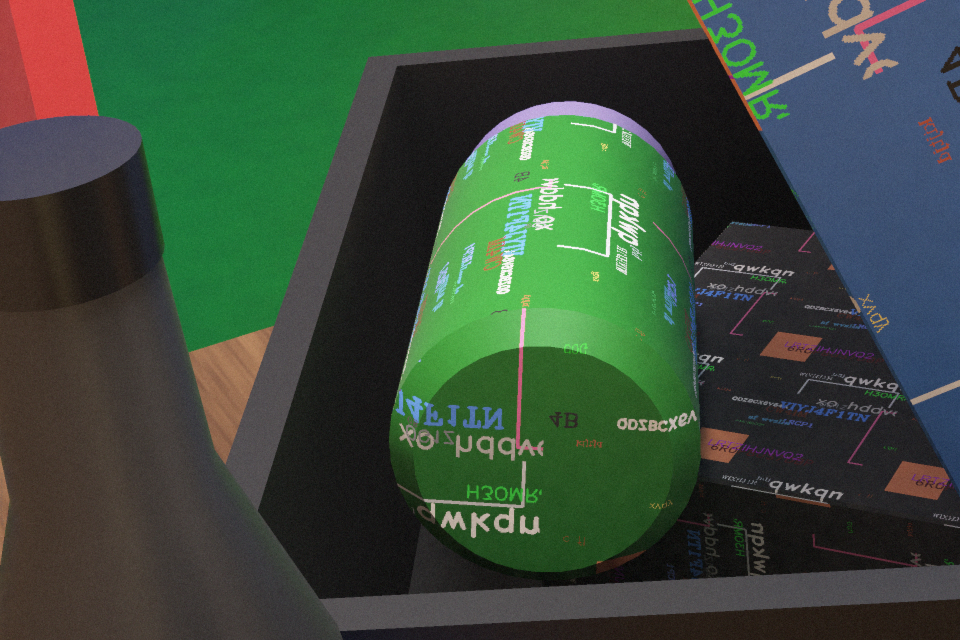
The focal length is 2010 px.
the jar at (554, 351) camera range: 42.0 cm
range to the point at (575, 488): 43.4 cm
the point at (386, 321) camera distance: 57.1 cm
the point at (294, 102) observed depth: 302.5 cm
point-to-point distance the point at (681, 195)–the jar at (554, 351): 11.9 cm
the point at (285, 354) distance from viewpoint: 46.2 cm
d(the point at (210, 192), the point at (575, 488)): 236.6 cm
